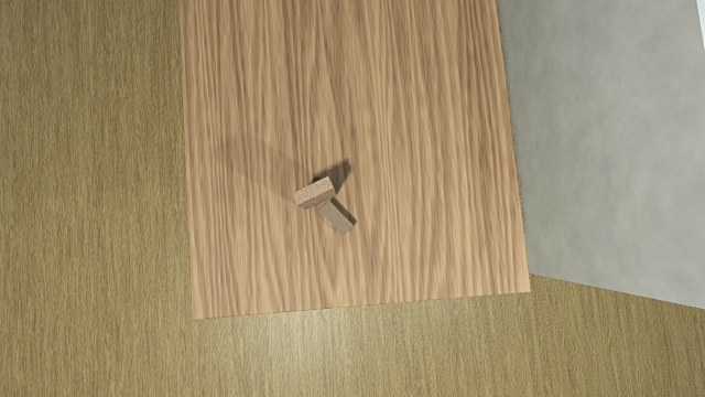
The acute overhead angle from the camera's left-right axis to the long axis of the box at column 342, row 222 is 46 deg.
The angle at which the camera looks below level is 85 deg.
